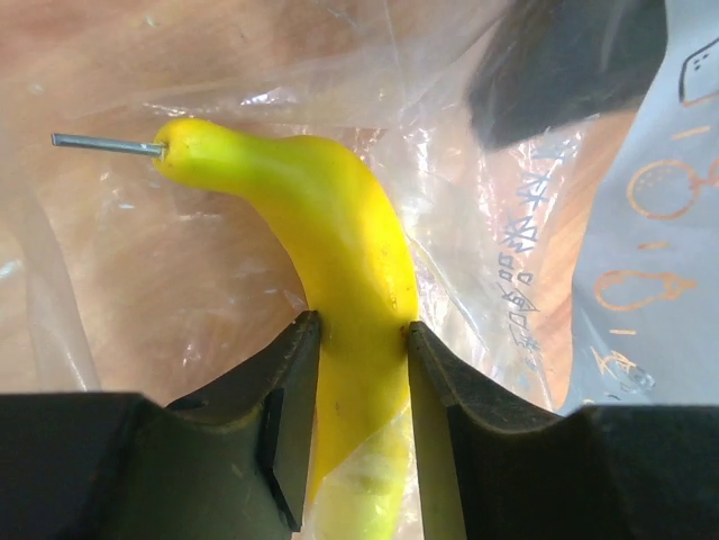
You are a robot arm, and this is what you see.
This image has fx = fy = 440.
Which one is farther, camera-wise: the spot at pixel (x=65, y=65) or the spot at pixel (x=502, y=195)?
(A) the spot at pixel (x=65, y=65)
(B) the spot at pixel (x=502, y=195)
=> (B)
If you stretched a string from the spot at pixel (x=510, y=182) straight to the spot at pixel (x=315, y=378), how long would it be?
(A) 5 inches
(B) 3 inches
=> (A)
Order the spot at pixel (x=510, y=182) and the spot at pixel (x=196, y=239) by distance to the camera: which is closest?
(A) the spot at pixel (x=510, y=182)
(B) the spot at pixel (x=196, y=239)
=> (B)
